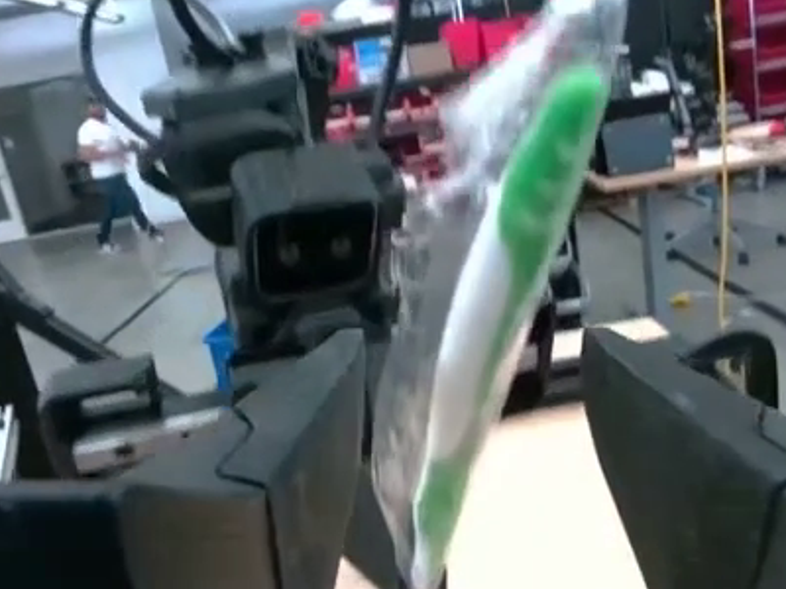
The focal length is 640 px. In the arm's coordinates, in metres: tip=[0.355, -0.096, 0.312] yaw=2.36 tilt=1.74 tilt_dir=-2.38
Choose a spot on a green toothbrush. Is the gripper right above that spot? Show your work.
Green toothbrush: at (488, 328)
Where the gripper would land: (471, 353)
Offset right in the image ≈ 0.003 m
Offset up in the image ≈ -0.004 m
Image right, in the arm's axes = (cos(yaw), sin(yaw)) = (cos(2.36), sin(2.36)) = (-0.710, 0.704)
Image up, in the arm's axes = (-sin(yaw), cos(yaw)) = (-0.704, -0.710)
Move = offset right * image right + offset up * image up = 0.003 * (-0.710, 0.704) + (-0.004) * (-0.704, -0.710) = (0.001, 0.005) m
Target = tip + move = (0.355, -0.096) + (0.001, 0.005) = (0.356, -0.091) m
Distance to move = sqrt(0.001^2 + 0.005^2) = 0.005 m
Lined up (within 0.02 m)? 0.005 < 0.02, so yes
